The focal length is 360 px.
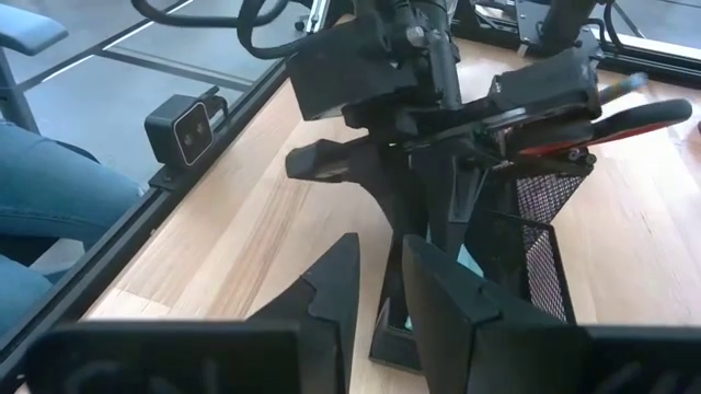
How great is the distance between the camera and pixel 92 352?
3.5cm

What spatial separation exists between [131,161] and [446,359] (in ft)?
5.384

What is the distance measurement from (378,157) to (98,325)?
18.3cm

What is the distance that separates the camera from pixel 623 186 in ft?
1.190

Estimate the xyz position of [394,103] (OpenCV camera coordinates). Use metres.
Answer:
(0.025, -0.050, 0.189)

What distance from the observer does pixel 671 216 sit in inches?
13.33

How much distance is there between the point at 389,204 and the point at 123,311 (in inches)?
7.14

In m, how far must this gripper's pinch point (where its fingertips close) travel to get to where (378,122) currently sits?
0.106

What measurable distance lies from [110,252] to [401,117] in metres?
0.218

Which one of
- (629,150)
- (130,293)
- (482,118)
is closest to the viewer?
(482,118)

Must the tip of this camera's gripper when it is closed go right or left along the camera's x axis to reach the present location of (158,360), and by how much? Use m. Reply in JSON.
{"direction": "left", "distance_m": 0.030}

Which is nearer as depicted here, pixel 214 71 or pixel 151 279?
pixel 151 279

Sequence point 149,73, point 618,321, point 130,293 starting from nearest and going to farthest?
point 130,293
point 618,321
point 149,73

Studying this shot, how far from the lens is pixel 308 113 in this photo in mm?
174

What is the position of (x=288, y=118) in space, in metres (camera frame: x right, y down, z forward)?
(-0.064, -0.085, 0.387)

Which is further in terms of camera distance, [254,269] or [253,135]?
[253,135]

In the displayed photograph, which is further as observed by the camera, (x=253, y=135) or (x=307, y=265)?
(x=253, y=135)

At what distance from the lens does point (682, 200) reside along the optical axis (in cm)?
35.5

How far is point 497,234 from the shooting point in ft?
0.863

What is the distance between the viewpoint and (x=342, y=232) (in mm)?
287

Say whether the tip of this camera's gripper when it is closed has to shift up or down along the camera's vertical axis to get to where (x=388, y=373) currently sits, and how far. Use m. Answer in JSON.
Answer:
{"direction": "down", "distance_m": 0.088}

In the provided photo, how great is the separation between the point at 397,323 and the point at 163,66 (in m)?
2.220

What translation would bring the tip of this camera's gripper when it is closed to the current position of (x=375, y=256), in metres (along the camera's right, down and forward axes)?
(0.010, 0.027, 0.165)

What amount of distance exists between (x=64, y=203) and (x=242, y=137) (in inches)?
9.95

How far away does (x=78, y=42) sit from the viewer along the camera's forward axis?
213.5 centimetres

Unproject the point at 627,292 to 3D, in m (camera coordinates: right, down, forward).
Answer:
(0.216, 0.074, 0.273)

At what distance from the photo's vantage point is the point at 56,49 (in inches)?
80.52
